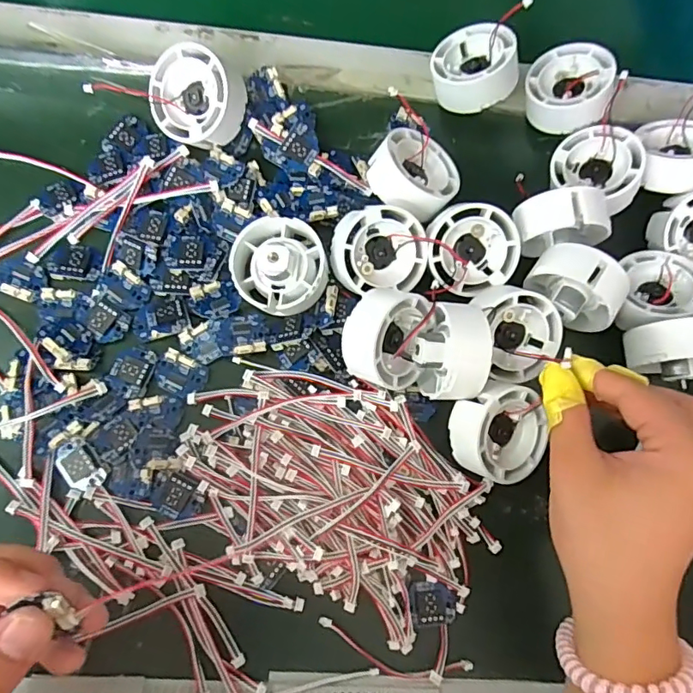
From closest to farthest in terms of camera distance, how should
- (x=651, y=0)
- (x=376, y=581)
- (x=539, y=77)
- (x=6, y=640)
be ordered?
(x=6, y=640) → (x=376, y=581) → (x=539, y=77) → (x=651, y=0)

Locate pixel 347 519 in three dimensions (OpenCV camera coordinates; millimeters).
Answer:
(1, 91, 269)

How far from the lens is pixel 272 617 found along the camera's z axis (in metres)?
0.306

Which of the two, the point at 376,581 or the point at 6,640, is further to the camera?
the point at 376,581

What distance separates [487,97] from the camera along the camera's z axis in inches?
12.93

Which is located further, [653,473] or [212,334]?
[212,334]

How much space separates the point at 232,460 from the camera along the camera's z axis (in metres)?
0.274

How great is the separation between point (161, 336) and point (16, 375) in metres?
0.077

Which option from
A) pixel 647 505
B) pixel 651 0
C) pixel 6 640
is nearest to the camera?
pixel 6 640

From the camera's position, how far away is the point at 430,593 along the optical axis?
0.922 ft

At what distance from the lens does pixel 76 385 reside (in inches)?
11.13

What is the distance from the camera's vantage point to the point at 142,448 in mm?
270

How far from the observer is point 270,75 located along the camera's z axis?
33.0 centimetres

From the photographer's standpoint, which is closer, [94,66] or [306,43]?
[94,66]

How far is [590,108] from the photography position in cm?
32.6

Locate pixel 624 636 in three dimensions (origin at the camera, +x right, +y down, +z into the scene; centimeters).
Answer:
(11.2, 11.7, 20.5)

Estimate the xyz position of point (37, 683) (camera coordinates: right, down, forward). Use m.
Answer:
(-0.151, 0.164, 0.249)

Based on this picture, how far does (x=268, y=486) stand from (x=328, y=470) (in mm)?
34

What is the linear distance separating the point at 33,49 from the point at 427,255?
0.277m

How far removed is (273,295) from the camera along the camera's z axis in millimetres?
295

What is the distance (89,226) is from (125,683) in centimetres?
25.0

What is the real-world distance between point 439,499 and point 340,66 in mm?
292

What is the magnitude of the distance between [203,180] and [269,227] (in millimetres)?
61
